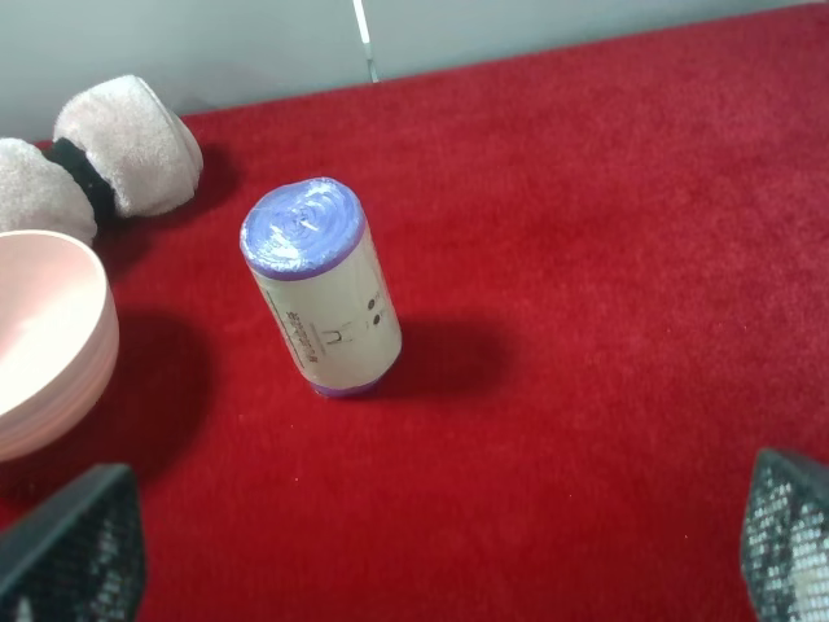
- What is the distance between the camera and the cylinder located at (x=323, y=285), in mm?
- 384 millimeters.
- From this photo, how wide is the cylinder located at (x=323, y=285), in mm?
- 61 millimeters.
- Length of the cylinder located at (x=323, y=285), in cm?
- 12.2 centimeters.
